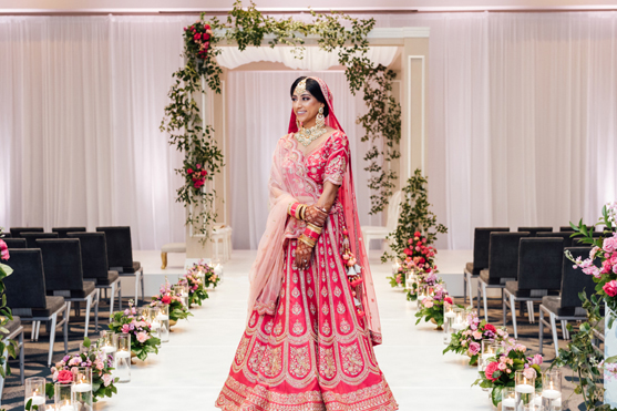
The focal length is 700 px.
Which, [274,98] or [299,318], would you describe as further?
[274,98]

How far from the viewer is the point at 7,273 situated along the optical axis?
2.38 metres

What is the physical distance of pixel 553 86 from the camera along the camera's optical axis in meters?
10.4

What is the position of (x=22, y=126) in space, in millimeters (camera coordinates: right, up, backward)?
(-4255, 1171, -10337)

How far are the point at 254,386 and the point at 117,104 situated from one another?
7.96 m

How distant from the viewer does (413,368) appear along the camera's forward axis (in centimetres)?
416

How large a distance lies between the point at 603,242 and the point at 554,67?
8.58m

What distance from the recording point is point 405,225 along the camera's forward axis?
829cm

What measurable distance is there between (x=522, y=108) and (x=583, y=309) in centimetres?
628

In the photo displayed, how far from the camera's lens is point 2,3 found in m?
9.65

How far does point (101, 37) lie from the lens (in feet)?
33.9

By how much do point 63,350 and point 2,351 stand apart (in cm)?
313

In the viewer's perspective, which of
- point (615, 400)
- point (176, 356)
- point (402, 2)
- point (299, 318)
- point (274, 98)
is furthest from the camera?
point (274, 98)

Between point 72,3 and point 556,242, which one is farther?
point 72,3

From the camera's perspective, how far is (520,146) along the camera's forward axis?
10.4 metres

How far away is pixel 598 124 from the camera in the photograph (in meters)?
10.4

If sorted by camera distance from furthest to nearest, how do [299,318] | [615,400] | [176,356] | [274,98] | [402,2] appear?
[274,98]
[402,2]
[176,356]
[299,318]
[615,400]

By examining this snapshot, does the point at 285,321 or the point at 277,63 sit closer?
the point at 285,321

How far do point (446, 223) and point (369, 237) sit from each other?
7.28 feet

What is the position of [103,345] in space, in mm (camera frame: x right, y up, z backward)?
(-1113, -758, -3780)

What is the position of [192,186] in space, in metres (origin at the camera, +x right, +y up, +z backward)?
(-1.32, 0.21, -7.88)

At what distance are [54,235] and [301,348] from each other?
3996 mm

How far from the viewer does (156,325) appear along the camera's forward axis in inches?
183
